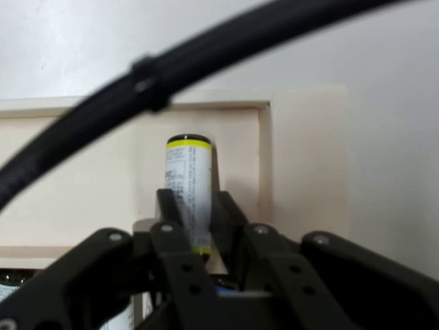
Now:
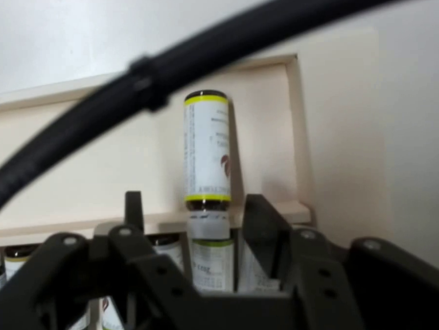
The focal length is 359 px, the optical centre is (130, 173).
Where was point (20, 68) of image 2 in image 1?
out of view
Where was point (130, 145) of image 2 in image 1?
[94, 171]
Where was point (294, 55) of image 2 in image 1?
[267, 102]
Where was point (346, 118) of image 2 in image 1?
[312, 171]
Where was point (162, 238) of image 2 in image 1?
hidden
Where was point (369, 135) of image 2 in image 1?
[333, 190]
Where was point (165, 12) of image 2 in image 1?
[144, 41]
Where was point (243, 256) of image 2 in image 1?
hidden
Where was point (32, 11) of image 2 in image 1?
[6, 19]
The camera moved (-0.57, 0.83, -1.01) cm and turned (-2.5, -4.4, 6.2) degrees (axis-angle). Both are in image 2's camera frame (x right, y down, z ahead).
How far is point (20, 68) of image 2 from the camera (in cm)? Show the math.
Same point in image 1: out of view, so can't triangulate
Estimated depth ≈ 23.1 cm
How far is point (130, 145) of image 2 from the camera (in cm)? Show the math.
Same point in image 1: (94, 171)
Lens distortion: small
Without the rotation = (94, 171) rotated by (2.5, 4.4, -6.2) degrees = (121, 158)
Disparity in y = 158 − 145 = 13 px
Pixels from centre = 158 − 173 = -15 px
Depth = (focal length × move down − pixels from centre × move ahead) ÷ disparity = (359 × 0.83 − (-15) × (-1.01)) ÷ 13 = (297.97 − 15.15) ÷ 13 = 282.82 ÷ 13 = 21.8 cm
